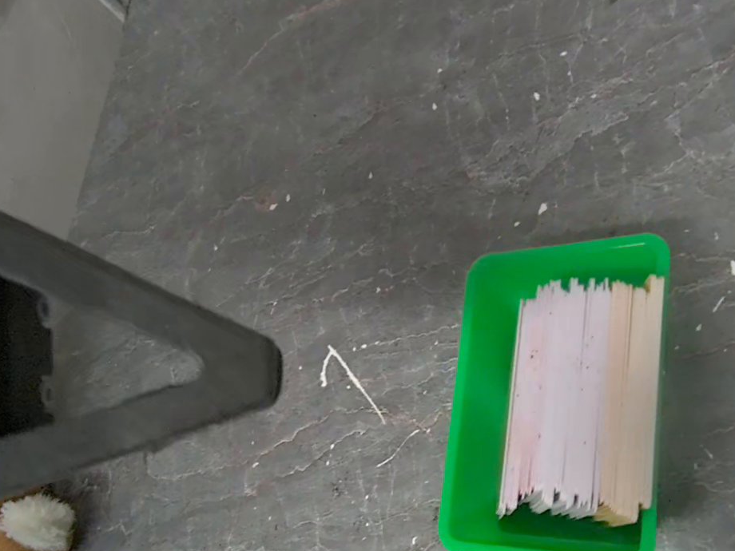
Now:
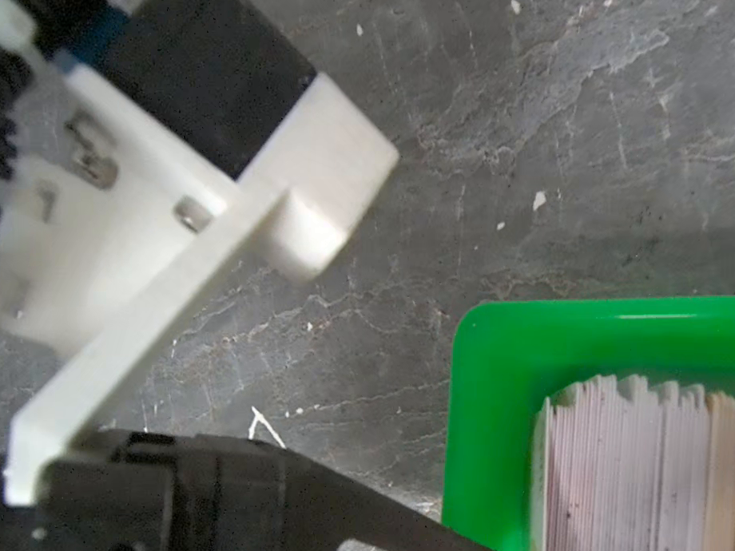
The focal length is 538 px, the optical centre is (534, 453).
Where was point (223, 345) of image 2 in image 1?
[311, 304]
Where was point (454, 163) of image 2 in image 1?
[489, 186]
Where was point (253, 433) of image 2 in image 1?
[327, 363]
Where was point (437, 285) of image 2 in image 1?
[470, 261]
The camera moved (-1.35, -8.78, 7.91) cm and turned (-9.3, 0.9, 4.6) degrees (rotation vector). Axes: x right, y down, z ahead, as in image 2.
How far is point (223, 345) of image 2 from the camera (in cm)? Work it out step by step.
Same point in image 1: (311, 304)
Lens distortion: small, but non-square pixels can throw off triangulation
Estimated depth ≈ 25.5 cm
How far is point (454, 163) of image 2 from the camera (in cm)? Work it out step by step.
Same point in image 1: (489, 186)
Lens distortion: small, but non-square pixels can throw off triangulation
Estimated depth ≈ 20.8 cm
